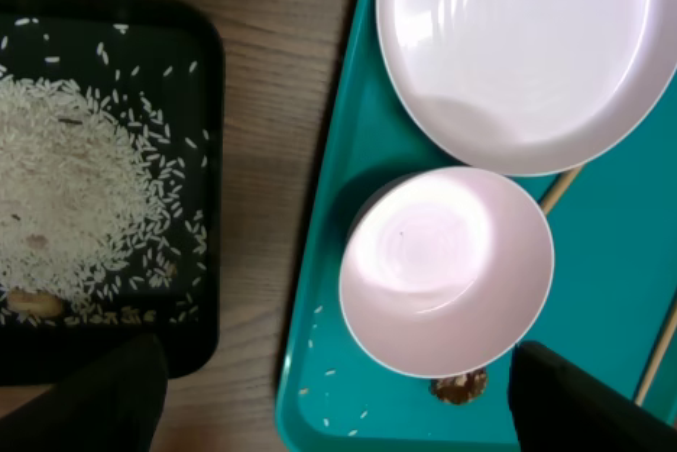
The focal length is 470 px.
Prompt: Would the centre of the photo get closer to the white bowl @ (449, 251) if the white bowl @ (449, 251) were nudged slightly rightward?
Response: no

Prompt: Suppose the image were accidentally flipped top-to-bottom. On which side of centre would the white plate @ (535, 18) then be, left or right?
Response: right

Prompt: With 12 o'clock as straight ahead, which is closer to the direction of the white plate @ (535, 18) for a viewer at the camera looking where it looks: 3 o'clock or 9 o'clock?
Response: 3 o'clock

